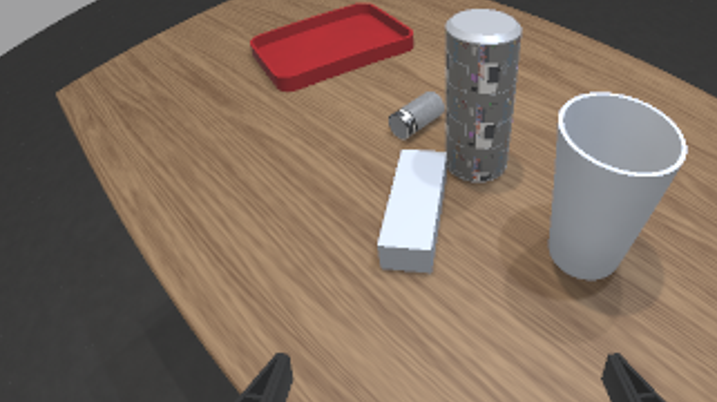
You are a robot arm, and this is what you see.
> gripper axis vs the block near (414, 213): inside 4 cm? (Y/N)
Y
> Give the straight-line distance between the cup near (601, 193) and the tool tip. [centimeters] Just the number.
15.5
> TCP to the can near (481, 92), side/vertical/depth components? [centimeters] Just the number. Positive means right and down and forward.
(+3.1, -6.0, +21.7)
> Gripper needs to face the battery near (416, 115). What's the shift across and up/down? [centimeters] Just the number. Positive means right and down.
(-1.6, -2.7)
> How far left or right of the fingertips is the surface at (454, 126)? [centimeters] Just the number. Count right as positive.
+1.4
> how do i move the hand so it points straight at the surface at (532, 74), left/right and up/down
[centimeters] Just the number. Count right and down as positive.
(+11.1, -5.7)
